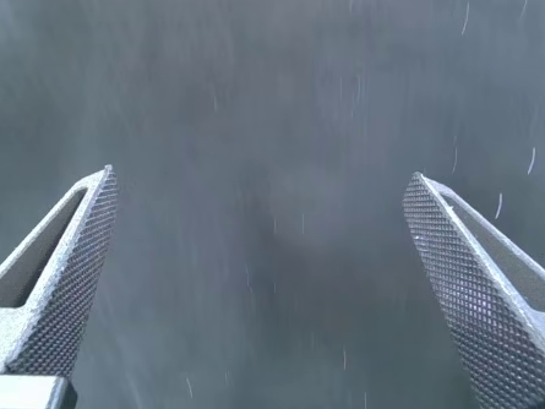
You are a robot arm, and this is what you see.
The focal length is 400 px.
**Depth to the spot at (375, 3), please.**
~31.3 centimeters

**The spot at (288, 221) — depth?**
~22.6 centimeters

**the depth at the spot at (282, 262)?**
~21.5 centimeters

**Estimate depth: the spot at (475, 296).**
~9.9 centimeters

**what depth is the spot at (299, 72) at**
~27.4 centimeters

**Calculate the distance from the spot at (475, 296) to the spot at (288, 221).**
~13.3 centimeters

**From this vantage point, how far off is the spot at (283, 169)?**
~23.9 centimeters

